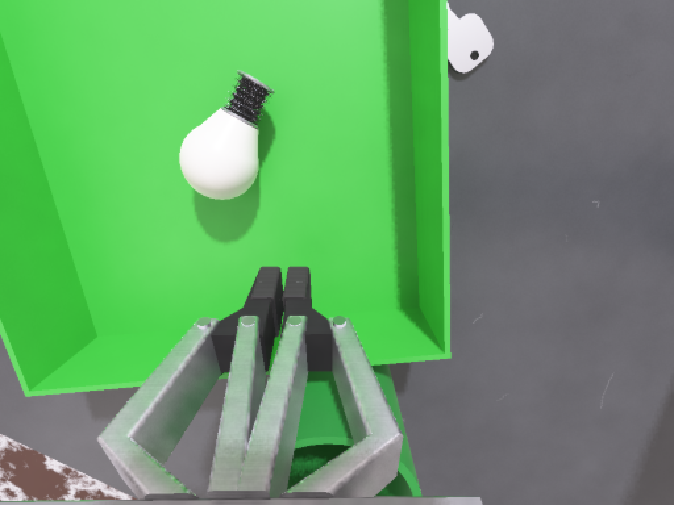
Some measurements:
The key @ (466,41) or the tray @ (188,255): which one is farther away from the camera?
the tray
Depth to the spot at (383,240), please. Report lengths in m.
around 0.182m
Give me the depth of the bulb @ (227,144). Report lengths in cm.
around 14.1cm
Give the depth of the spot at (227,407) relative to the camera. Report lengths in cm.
around 9.4cm
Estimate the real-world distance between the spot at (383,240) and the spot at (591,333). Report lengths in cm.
around 13.2cm
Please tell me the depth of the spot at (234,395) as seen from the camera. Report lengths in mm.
around 97mm
